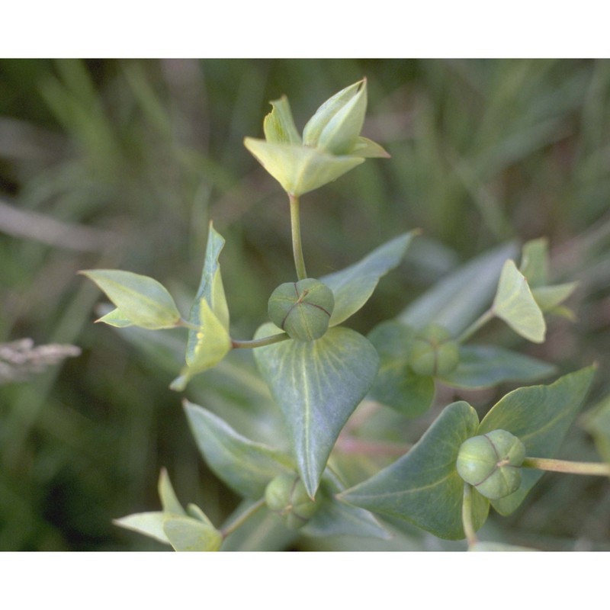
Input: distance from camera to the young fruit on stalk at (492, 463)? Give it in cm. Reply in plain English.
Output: 20.2 centimeters or so.
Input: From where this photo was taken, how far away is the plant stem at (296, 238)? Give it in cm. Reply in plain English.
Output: About 20.1 centimeters from the camera.
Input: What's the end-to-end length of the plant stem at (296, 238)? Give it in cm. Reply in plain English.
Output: Around 1.6 centimeters, longest side.
